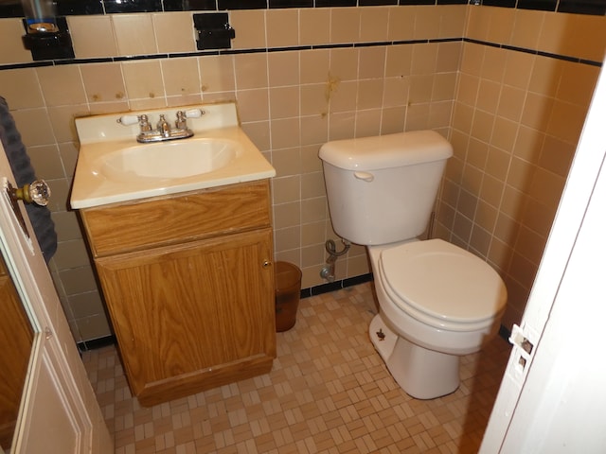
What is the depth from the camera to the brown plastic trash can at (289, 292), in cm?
179.9
